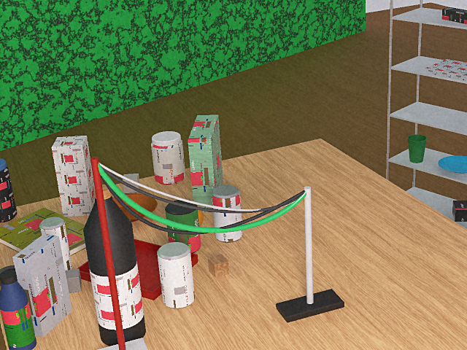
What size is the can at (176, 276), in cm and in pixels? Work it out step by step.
Real span ≈ 13.4 cm
Endpoints: (172, 242), (180, 308)
Span in the image = √((180 - 172)² + (308 - 242)²) = 66 px
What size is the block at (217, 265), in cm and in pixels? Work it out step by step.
Real span ≈ 4.4 cm
Endpoints: (215, 256), (221, 275)
Span in the image = √((221 - 215)² + (275 - 256)²) = 20 px
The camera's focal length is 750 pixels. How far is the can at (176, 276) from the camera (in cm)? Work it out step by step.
Depth = focal length × real span / span in the image = 750 × 13.4 / 66 = 152.3 cm
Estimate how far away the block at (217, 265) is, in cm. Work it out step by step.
Depth = focal length × real span / span in the image = 750 × 4.4 / 20 = 165.0 cm
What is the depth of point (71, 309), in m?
1.529
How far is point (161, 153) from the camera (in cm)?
203.0
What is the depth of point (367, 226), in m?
1.783
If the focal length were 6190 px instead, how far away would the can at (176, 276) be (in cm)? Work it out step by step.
Depth = focal length × real span / span in the image = 6190 × 13.4 / 66 = 1256.8 cm
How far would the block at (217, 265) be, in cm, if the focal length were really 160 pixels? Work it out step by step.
Depth = focal length × real span / span in the image = 160 × 4.4 / 20 = 35.2 cm
